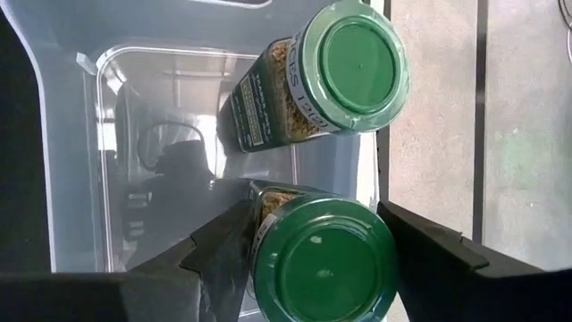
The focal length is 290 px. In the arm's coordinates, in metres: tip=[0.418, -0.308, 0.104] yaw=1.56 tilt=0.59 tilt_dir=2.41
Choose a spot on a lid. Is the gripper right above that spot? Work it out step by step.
Lid: pixel (326, 265)
Where the gripper would land: (317, 214)
Gap right in the picture ≈ -0.012 m (measured in the arm's xy plane; from this camera angle, the point appears right of the landing spot)
Gap up in the picture ≈ -0.011 m
Picture right, in the arm's axes = (cos(yaw), sin(yaw)) = (cos(1.56), sin(1.56)) = (0.011, 1.000)
Picture up, in the arm's axes = (-sin(yaw), cos(yaw)) = (-1.000, 0.011)
Move = gap right · picture right + gap up · picture up = -0.012 · (0.011, 1.000) + (-0.011) · (-1.000, 0.011) = (0.011, -0.012) m
Target = tip + move = (0.418, -0.308) + (0.011, -0.012) = (0.429, -0.320) m
Distance to move = √(0.011² + (-0.012)²) = 0.016 m
Lined up (within 0.02 m)? 0.016 < 0.02, so yes
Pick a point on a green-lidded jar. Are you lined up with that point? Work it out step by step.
Green-lidded jar: pixel (323, 86)
Where the gripper would land: (317, 214)
Gap right in the picture ≈ -0.008 m (measured in the arm's xy plane; from this camera angle, the point appears right of the landing spot)
Gap up in the picture ≈ 0.041 m
Picture right, in the arm's axes = (cos(yaw), sin(yaw)) = (cos(1.56), sin(1.56)) = (0.011, 1.000)
Picture up, in the arm's axes = (-sin(yaw), cos(yaw)) = (-1.000, 0.011)
Move = gap right · picture right + gap up · picture up = -0.008 · (0.011, 1.000) + 0.041 · (-1.000, 0.011) = (-0.041, -0.008) m
Target = tip + move = (0.418, -0.308) + (-0.041, -0.008) = (0.377, -0.316) m
Distance to move = √((-0.041)² + (-0.008)²) = 0.042 m
Lined up (within 0.02 m)? 0.042 ≥ 0.02, so no
